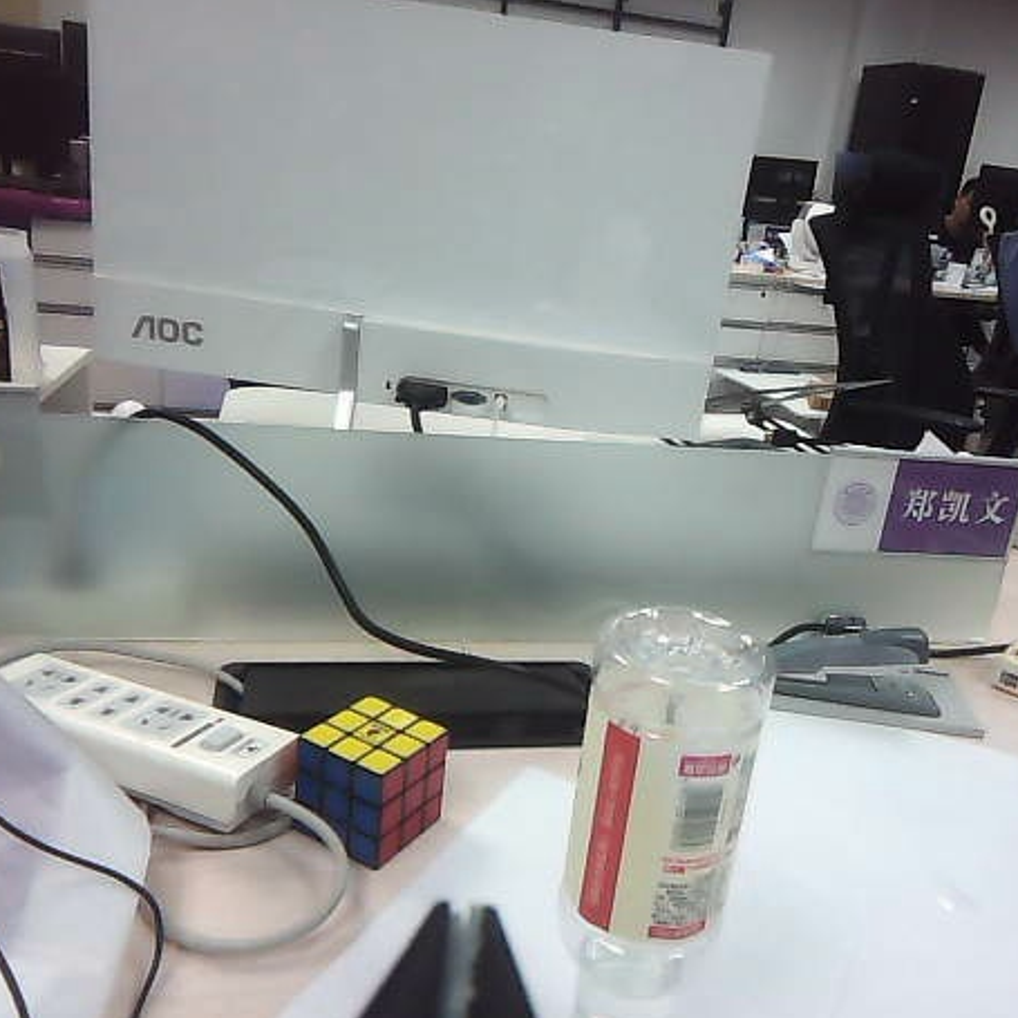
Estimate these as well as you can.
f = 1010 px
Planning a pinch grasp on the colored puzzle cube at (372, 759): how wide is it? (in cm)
7.4 cm
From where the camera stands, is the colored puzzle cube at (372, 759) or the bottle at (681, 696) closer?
The bottle
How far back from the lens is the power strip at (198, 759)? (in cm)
52.7 cm
